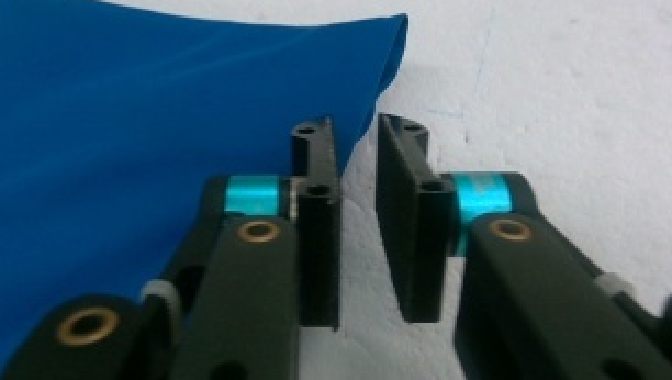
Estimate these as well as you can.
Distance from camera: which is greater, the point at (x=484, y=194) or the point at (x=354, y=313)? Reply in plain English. Farther: the point at (x=354, y=313)
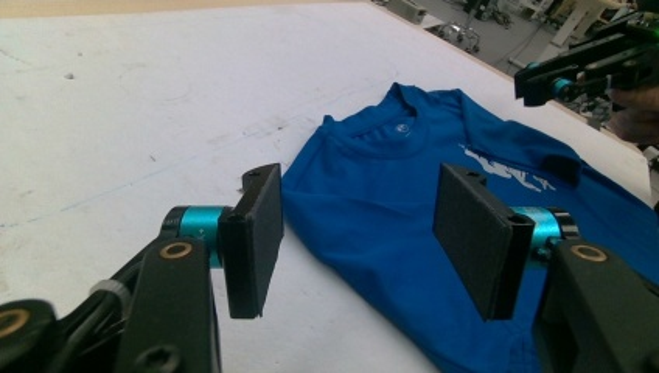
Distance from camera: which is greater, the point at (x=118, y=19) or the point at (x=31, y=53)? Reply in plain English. Farther: the point at (x=118, y=19)
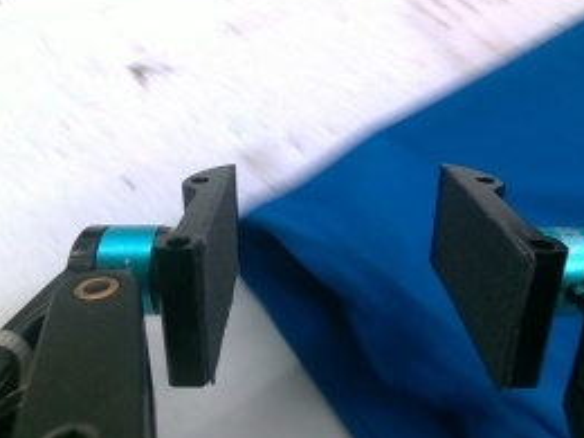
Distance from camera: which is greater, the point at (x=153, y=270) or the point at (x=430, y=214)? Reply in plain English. Farther: the point at (x=430, y=214)
